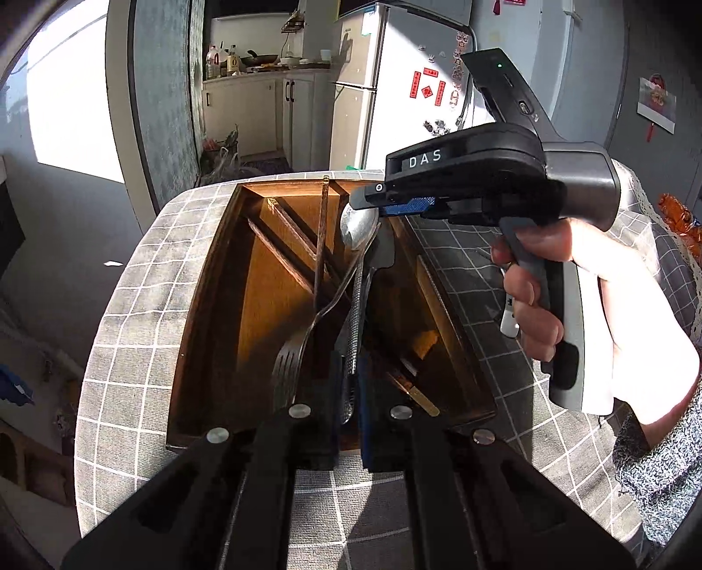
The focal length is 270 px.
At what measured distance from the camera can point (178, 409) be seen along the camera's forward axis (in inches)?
4.27

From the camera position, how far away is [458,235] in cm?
28.9

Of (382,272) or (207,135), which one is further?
(207,135)

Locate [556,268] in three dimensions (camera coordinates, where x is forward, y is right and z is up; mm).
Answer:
(104, 103, 11)

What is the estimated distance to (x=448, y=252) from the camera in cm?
26.4

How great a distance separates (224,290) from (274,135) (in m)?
2.01

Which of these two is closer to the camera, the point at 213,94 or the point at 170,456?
the point at 170,456

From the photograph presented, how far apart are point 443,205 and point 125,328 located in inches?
10.43

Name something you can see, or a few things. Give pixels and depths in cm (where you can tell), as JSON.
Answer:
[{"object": "metal spoon", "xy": [358, 224], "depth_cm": 20.7}, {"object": "metal fork", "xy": [288, 368]}, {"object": "fridge", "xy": [395, 88], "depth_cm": 66.0}, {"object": "wooden utensil tray", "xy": [211, 281], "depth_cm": 17.8}]

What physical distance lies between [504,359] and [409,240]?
0.421ft

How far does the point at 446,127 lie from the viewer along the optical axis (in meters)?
0.81

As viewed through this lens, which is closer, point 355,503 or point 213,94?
point 355,503

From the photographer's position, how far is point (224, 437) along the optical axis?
0.211 ft

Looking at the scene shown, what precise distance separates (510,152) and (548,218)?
0.04m

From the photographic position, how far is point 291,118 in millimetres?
1354

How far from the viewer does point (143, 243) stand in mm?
236

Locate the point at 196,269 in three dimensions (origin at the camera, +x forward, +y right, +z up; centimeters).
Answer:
(21.7, -13.8, 1.9)

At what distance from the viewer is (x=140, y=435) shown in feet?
0.37
